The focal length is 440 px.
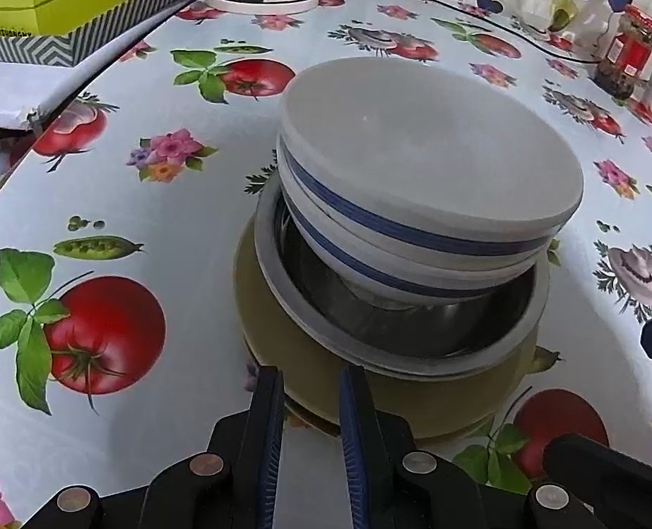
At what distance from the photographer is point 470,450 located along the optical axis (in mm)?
184

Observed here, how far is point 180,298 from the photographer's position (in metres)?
0.212

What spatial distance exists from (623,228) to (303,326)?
0.305 m

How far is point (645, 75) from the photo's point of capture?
49.5 cm

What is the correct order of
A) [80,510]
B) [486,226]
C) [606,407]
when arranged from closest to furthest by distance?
[80,510], [486,226], [606,407]

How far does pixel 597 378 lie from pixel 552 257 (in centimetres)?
8.8

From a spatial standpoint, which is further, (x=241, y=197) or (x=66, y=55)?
(x=66, y=55)

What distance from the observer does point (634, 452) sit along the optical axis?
7.41 inches

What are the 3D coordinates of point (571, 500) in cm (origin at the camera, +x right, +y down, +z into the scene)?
(4.5, 4.3, 6.1)

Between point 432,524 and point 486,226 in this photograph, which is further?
point 486,226

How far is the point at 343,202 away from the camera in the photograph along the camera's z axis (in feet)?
0.383

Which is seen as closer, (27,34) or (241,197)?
(241,197)

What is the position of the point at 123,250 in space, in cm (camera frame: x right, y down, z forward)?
(-11.3, -0.8, 22.4)

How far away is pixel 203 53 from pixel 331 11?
198 mm

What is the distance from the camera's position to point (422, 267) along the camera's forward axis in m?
0.123

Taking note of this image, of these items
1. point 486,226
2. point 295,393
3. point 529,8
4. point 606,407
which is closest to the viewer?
point 486,226

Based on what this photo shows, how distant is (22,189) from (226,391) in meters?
0.201

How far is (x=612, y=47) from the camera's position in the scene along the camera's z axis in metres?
0.455

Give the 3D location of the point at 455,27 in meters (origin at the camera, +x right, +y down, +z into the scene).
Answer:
(0.179, -0.320, 0.508)

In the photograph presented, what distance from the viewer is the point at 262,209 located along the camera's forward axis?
172 mm

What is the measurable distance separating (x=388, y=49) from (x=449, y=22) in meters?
0.185

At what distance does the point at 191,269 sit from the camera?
0.223 m

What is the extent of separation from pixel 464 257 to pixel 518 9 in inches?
25.99
